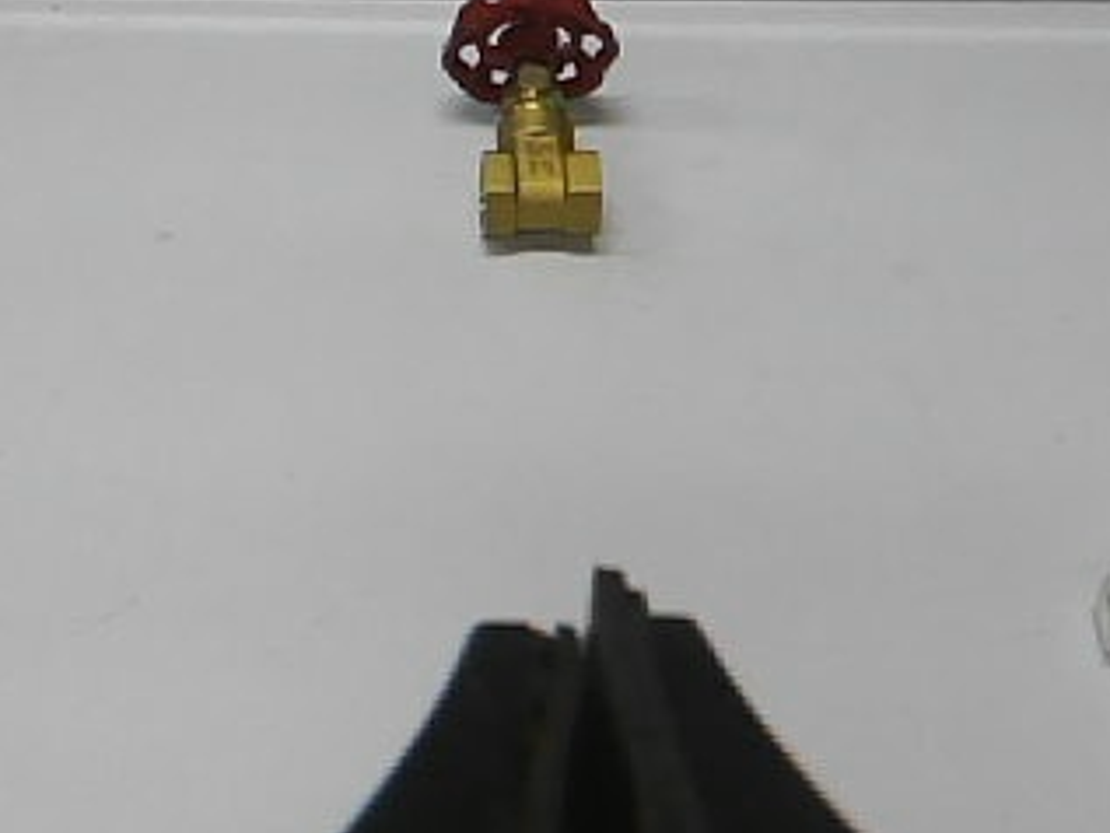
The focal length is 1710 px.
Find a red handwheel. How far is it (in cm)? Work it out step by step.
Pixel: (516, 29)
Endpoints: (445, 47), (612, 33)
Size in the image = √((612 - 445)² + (47 - 33)²) = 168 px
Physical size ≈ 5.1 cm
Depth = focal length · physical size / size in the image = 1710 · 5.1 / 168 = 51.9 cm
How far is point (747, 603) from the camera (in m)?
0.411
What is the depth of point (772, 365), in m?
0.467
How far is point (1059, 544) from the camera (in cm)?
42.7
